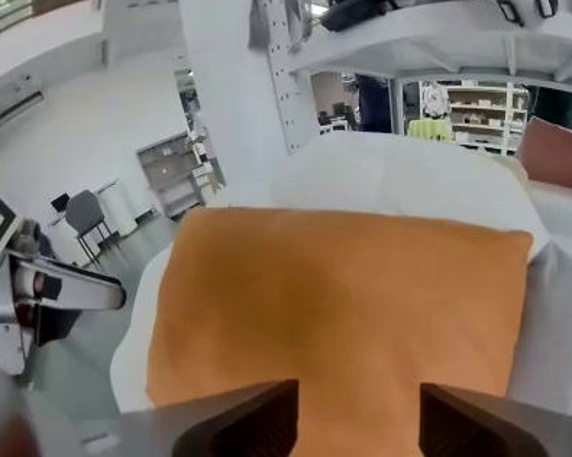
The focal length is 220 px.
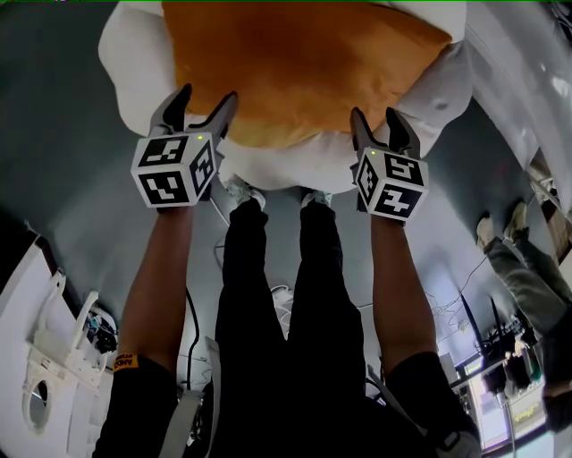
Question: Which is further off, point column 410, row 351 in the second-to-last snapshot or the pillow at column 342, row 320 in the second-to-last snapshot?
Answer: The pillow at column 342, row 320 in the second-to-last snapshot.

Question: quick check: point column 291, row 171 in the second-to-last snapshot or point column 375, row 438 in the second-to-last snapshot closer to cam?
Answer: Point column 375, row 438 in the second-to-last snapshot.

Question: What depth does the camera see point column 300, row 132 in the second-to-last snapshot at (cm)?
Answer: Approx. 54.8 centimeters.

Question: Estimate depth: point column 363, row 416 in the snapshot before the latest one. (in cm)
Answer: Approx. 12.1 centimeters.

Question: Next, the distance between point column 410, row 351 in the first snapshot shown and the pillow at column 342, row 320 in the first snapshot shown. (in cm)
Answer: Approx. 6.1 centimeters.

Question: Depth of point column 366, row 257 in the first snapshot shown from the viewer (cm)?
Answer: Approx. 18.4 centimeters.

